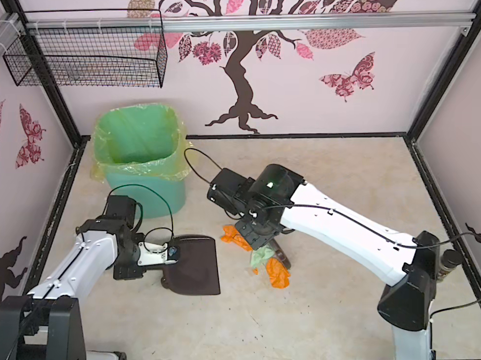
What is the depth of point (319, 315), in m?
0.860
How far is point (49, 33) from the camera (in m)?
0.930
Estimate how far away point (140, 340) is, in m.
0.827
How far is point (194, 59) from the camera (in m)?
1.054
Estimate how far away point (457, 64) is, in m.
1.023
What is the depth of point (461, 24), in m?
0.944
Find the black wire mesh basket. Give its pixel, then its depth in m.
(100, 49), 0.964 m
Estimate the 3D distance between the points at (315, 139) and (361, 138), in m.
0.167
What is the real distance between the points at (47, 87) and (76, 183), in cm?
29.9
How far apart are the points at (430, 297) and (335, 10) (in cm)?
75.0
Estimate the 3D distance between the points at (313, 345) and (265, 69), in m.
0.767
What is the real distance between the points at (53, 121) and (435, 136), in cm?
125.6
